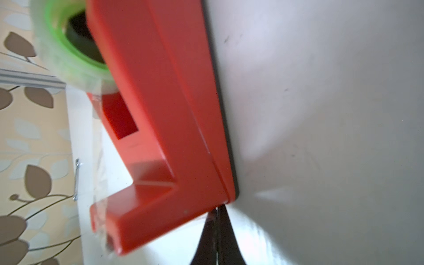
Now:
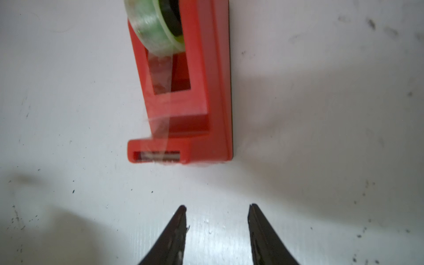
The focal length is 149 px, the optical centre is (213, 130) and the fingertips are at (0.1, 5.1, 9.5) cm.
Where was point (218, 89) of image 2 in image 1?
[183, 112]
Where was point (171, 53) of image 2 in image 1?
[111, 87]
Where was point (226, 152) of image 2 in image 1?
[223, 192]
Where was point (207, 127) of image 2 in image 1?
[171, 177]
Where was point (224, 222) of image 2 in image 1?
out of view
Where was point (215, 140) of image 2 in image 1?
[188, 190]
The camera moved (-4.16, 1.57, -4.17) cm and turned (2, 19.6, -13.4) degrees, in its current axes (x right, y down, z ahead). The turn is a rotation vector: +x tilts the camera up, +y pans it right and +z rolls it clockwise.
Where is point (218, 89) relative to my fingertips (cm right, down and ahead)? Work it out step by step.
Same point in image 1: (183, 112)
Lens distortion: small
Without the rotation = (183, 112) rotated by (-2, -19.6, 13.4) degrees = (130, 101)
Parallax in x = 130 − 218 = -88 px
Pixels from centre = 130 − 213 = -83 px
Depth = (focal length × move right − pixels from centre × move ahead) / parallax = (149 × (-4.16) − (-83) × (-4.17)) / (-88) = (-619.84 − 346.11) / (-88) = -965.95 / (-88) = 11.0 cm
Right of the camera ≈ 0.4 cm
Down from the camera ≈ -2.8 cm
From the fingertips = (right, down, depth) − fingertips = (0.4, -2.8, 11.0) − (0.1, 5.1, 9.5) = (0.3, -7.9, 1.5) cm
Between the fingers? no
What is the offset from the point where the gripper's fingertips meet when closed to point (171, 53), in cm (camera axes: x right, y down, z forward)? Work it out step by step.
Same point in image 1: (111, 87)
Lens distortion: small
Without the rotation = (111, 87) rotated by (-2, -19.6, 13.4) degrees = (32, 40)
Parallax in x = 32 − 171 = -139 px
Pixels from centre = 32 − 213 = -181 px
Depth = (focal length × move right − pixels from centre × move ahead) / parallax = (149 × (-4.16) − (-181) × (-4.17)) / (-139) = (-619.84 − 754.77) / (-139) = -1374.61 / (-139) = 9.9 cm
Right of the camera ≈ -2.8 cm
Down from the camera ≈ -4.8 cm
From the fingertips = (right, down, depth) − fingertips = (-2.8, -4.8, 9.9) − (0.1, 5.1, 9.5) = (-2.9, -9.9, 0.4) cm
Between the fingers? no
